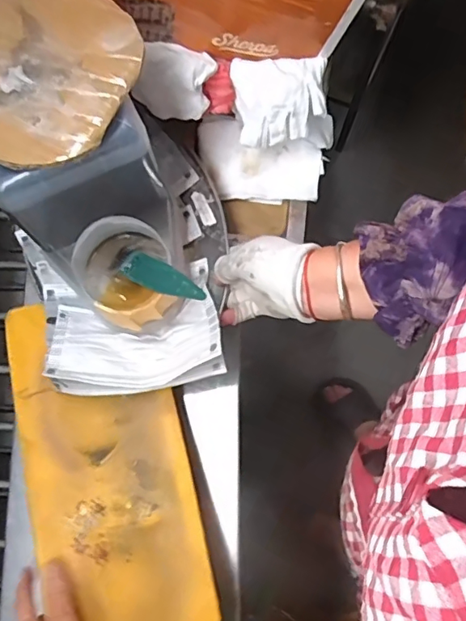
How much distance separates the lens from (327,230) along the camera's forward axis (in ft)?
5.135

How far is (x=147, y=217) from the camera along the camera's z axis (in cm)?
50.1

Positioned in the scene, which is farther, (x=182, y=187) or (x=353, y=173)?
(x=353, y=173)

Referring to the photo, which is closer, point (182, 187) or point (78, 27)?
point (78, 27)

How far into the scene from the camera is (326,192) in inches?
60.43

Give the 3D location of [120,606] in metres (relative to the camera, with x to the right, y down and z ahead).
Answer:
(-0.099, 0.260, 0.442)

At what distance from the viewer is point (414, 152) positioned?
152.7 cm

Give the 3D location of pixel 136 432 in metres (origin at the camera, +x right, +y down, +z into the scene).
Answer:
(-0.095, 0.120, 0.501)

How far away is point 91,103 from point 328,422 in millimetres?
966

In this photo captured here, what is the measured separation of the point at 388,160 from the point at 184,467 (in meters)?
1.283

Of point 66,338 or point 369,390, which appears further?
point 369,390

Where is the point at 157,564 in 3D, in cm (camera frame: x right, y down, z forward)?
(-6.9, 23.1, 45.9)

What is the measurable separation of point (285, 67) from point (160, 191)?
0.162 metres

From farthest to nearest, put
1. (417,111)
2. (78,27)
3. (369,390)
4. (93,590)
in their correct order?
(417,111) → (369,390) → (93,590) → (78,27)

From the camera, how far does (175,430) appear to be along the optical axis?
50.5cm

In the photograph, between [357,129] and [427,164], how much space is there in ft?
0.817

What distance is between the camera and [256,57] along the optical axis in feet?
1.576

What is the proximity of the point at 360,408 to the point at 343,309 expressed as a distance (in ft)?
2.804

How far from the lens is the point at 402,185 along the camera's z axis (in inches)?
61.10

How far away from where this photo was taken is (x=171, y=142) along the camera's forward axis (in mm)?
557

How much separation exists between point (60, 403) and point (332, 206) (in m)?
1.214

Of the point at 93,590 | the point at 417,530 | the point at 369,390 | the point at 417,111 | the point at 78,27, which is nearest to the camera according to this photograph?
the point at 417,530

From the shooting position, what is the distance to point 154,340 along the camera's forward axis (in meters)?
0.501
